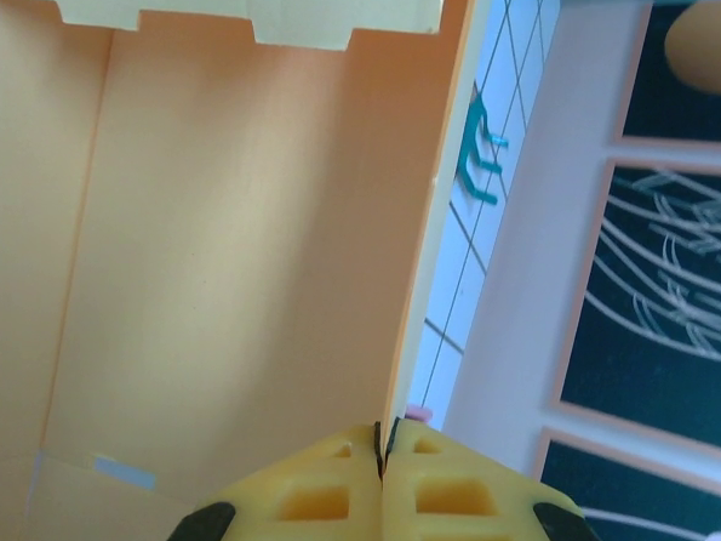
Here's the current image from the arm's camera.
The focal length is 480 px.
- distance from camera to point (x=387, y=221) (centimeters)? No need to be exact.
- 12cm
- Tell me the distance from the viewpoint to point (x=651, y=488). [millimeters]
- 475mm
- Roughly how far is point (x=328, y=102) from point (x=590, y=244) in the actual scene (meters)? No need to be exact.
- 0.54m
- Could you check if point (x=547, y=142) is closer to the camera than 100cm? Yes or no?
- yes
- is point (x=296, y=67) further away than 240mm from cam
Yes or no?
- no
